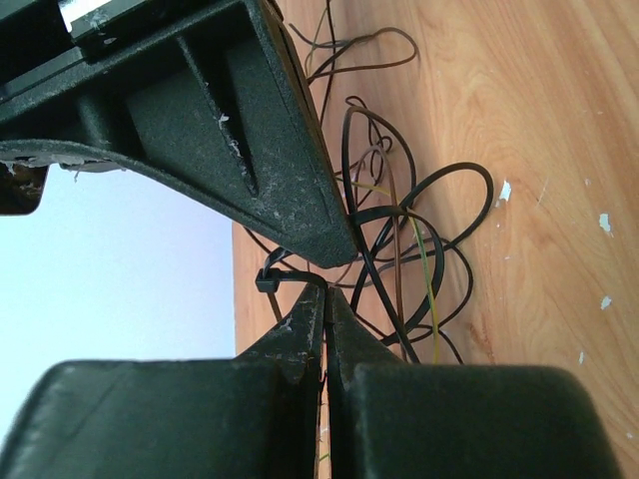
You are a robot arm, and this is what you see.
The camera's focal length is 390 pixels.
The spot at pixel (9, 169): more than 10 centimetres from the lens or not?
Yes
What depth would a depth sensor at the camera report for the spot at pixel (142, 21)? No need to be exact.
10 centimetres
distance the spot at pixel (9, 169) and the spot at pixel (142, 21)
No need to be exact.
11 centimetres
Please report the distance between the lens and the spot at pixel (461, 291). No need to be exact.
19 centimetres
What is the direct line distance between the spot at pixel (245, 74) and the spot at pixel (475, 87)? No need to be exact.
12 centimetres
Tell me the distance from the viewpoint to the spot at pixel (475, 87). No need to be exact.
18 centimetres
